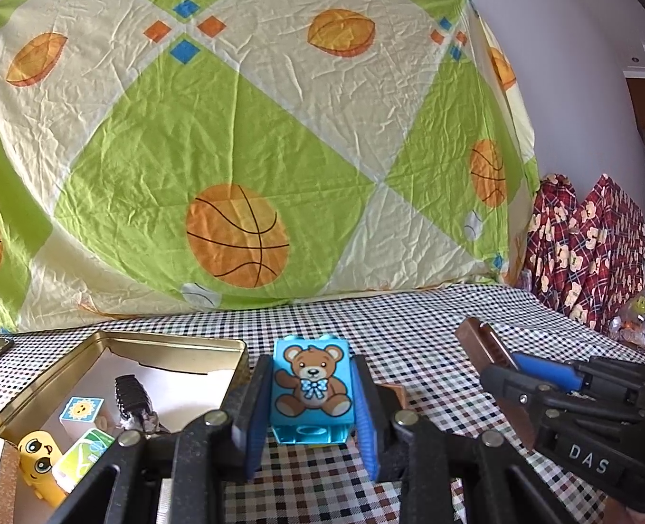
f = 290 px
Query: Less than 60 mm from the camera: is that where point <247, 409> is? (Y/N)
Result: N
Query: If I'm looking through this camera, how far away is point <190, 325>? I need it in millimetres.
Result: 406 mm
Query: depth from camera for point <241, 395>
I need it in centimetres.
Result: 9 cm
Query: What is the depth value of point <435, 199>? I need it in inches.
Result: 21 in
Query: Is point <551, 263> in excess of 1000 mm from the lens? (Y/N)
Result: N
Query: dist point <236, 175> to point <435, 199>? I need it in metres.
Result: 0.37 m
